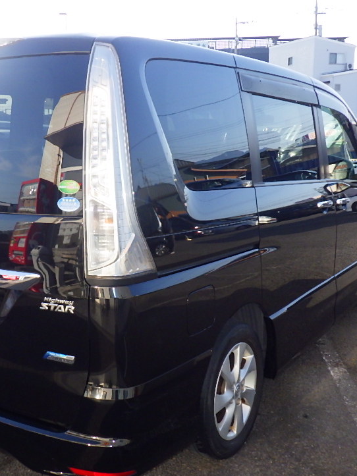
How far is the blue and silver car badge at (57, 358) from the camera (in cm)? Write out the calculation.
Edge pixels: (43, 355), (74, 361)
Physical size ≈ 10.6 cm
Apparent size = √((74 − 43)² + (361 − 355)²) = 32 px
Focal length ≈ 550 px
Distance = focal length × physical size ÷ apparent size = 550 × 10.6 ÷ 32 = 182.2 cm
